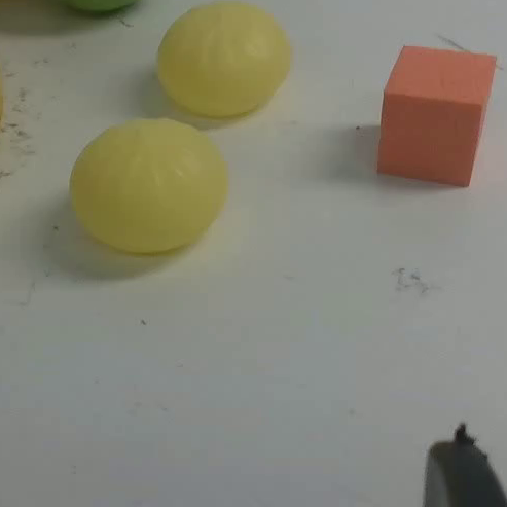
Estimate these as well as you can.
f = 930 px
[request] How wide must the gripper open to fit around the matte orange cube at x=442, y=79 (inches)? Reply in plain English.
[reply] The physical width of the matte orange cube at x=442, y=79 comes out to 1.3 in.
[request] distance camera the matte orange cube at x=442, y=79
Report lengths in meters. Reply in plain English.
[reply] The distance from the camera to the matte orange cube at x=442, y=79 is 0.330 m.
